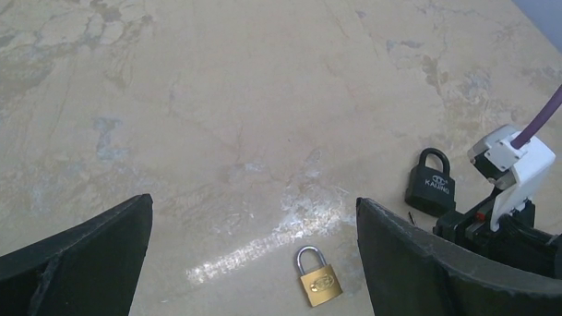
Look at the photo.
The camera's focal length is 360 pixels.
Suppose the brass padlock at 320,285 is centered in the frame; which way should the camera turn to center the black padlock at 431,188 instead, left or right? Right.
Would a small move of the gripper to the camera's right take it farther from the black padlock at 431,188? No.
